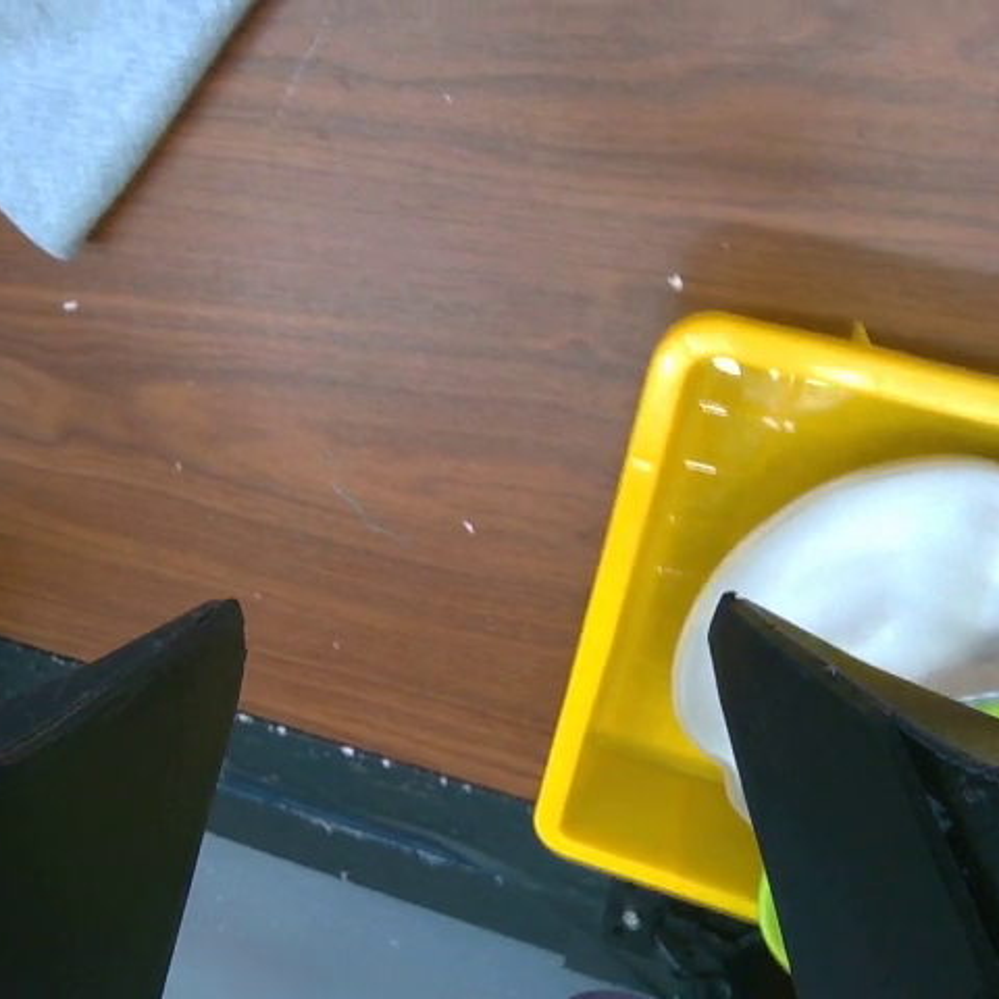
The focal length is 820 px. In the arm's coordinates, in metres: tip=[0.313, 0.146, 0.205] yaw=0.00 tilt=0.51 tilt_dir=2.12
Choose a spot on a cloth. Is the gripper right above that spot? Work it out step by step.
Cloth: pixel (46, 98)
Going straight down, the gripper lands at: (619, 350)
Error right in the image ≈ -0.237 m
Error up in the image ≈ 0.090 m
Image right, in the arm's axes = (cos(yaw), sin(yaw)) = (cos(0.00), sin(0.00)) = (1.000, 0.000)
Image up, in the arm's axes = (-sin(yaw), cos(yaw)) = (0.000, 1.000)
Move = error right × image right + error up × image up = -0.237 × (1.000, 0.000) + 0.090 × (0.000, 1.000) = (-0.237, 0.090) m
Target = tip + move = (0.313, 0.146) + (-0.237, 0.090) = (0.076, 0.236) m
Distance to move = √((-0.237)² + 0.090²) = 0.254 m
Lined up (within 0.02 m)? 0.254 ≥ 0.02, so no
